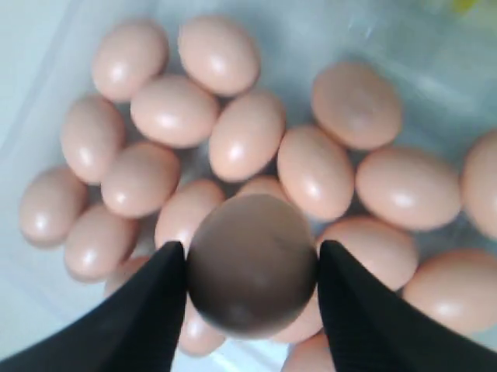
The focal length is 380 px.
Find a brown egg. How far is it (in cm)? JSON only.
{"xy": [54, 201], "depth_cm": 25.1}
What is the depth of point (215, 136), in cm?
23.5
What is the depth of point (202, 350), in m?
0.232
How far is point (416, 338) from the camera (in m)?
0.068
